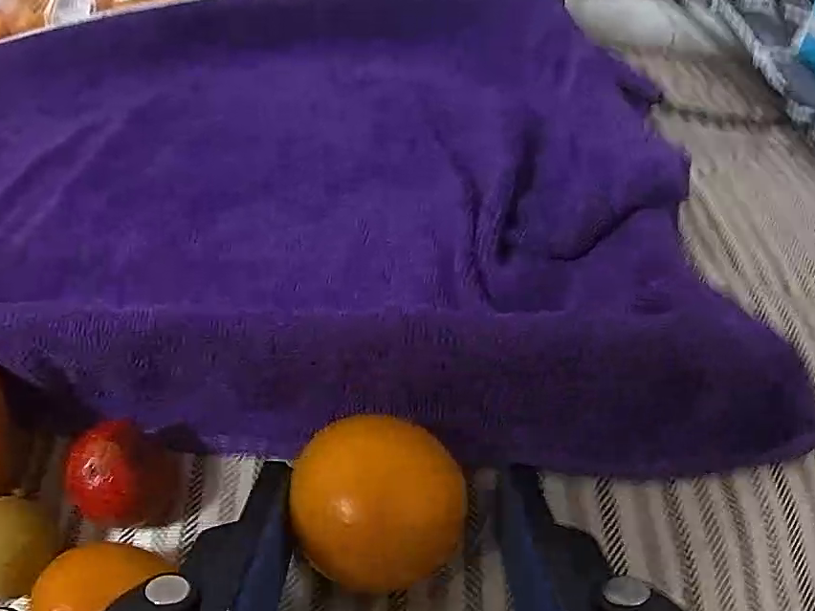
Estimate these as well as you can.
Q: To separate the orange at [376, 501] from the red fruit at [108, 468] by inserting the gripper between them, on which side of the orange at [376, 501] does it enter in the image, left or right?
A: left
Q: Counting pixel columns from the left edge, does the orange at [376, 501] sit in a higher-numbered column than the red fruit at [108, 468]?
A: yes
